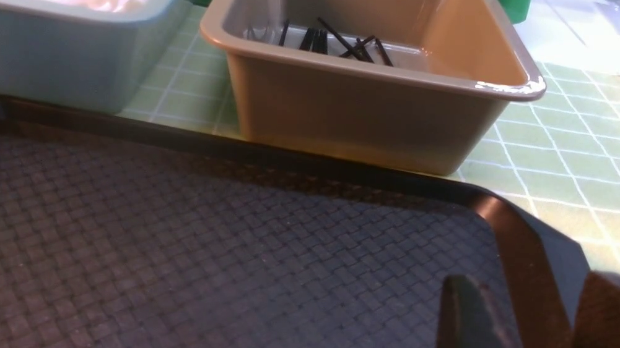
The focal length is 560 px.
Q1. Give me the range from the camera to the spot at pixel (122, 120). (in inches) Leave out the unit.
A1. 14.2

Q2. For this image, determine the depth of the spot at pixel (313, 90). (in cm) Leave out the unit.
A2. 32.5

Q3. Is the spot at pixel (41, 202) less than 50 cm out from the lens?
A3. yes

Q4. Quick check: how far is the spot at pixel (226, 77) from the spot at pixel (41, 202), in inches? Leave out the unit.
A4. 8.0

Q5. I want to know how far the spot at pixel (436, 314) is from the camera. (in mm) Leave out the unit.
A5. 284

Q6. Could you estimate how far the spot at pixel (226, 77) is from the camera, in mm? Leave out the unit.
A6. 475

